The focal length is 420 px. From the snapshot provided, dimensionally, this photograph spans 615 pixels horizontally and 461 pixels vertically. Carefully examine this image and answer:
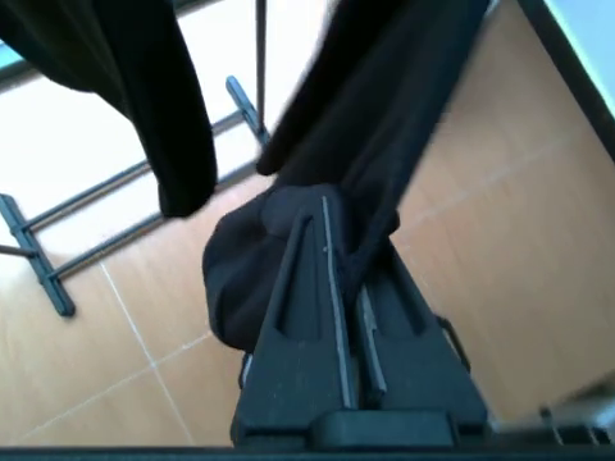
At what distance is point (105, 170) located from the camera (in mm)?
1211

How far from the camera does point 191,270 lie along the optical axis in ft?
3.98

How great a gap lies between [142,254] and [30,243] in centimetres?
30.0

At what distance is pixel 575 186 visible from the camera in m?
1.38

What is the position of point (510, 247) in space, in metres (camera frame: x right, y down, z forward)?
(0.642, 0.054, 1.325)

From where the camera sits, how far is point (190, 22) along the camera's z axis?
128.9 centimetres

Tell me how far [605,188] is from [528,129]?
0.33m

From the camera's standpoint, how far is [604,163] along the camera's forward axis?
139.9 centimetres

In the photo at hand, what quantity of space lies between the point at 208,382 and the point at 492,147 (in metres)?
1.14

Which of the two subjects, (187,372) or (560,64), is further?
(560,64)

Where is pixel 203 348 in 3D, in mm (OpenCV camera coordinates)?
(-300, 339, 1193)

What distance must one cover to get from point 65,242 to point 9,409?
46.9cm

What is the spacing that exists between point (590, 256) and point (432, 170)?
1.949 ft

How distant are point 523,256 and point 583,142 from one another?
0.45 meters

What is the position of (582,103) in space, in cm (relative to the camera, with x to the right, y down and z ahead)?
(92.3, -42.9, 140.1)

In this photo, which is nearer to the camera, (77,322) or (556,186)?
(77,322)

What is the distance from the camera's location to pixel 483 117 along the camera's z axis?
1361mm

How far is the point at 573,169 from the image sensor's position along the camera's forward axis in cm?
138.2

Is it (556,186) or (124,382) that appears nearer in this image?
(124,382)

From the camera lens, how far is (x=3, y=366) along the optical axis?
3.680 feet

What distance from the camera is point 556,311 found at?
4.340ft
